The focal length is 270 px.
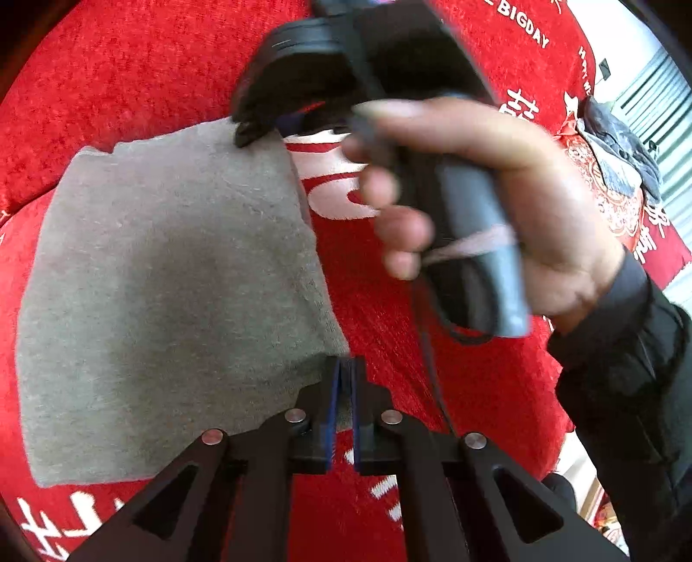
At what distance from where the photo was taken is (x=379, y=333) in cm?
18.2

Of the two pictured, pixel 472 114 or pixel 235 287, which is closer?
pixel 472 114

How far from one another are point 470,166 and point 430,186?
0.054ft

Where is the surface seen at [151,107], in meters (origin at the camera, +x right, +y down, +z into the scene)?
(-0.190, -0.182, 0.161)

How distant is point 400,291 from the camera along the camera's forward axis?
0.201 meters

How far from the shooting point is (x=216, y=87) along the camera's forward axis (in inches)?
7.08

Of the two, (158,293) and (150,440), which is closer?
(150,440)

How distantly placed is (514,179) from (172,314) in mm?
174

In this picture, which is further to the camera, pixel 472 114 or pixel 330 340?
pixel 330 340

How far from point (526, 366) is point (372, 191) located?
0.223 m

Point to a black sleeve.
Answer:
(627, 389)

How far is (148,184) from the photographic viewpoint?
0.163 m

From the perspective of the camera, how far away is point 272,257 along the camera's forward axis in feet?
0.492

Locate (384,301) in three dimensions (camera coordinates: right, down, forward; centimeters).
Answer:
(2.8, 0.7, 19.5)

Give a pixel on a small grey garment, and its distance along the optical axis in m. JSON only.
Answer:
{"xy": [164, 277], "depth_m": 0.136}

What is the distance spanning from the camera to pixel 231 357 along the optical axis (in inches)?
5.10

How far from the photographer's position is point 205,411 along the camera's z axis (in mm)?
116

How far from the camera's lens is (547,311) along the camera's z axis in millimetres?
84

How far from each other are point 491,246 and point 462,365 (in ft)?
0.437
